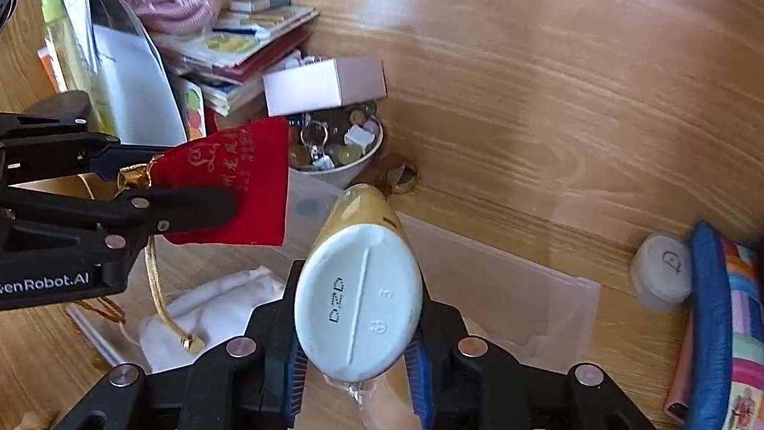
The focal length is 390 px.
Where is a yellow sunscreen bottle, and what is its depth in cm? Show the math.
Position in the image: (358, 295)
Edges: (305, 263), (421, 311)
Size in the image = sqrt((421 - 305)^2 + (311 - 263)^2) = 126 px
Actual size: about 2.8 cm
Depth = focal length * actual size / size in the image = 390 * 2.8 / 126 = 8.7 cm
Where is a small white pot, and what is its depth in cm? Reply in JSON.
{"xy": [662, 270], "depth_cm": 22.8}
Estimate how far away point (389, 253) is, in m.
0.083
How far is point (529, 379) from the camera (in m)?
0.069
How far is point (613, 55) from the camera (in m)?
0.216
